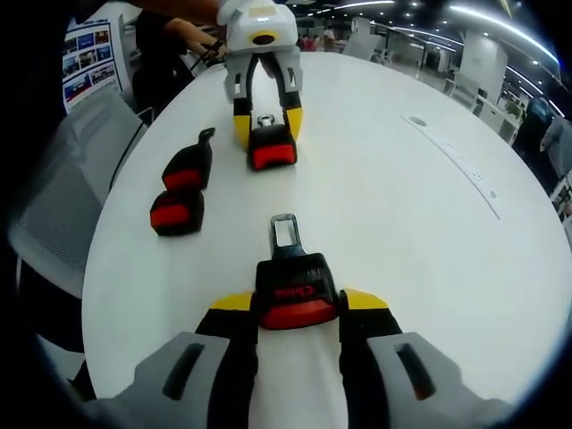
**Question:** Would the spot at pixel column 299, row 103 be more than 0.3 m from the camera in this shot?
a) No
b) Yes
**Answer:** a) No

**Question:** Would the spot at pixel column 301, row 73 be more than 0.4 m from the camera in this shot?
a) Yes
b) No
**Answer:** b) No

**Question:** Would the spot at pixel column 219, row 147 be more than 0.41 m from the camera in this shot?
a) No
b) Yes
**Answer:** a) No

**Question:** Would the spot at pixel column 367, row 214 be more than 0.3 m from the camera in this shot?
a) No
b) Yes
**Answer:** a) No

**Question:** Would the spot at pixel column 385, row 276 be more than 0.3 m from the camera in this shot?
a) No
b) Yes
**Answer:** a) No

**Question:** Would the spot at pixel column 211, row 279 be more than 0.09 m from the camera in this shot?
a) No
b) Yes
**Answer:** b) Yes

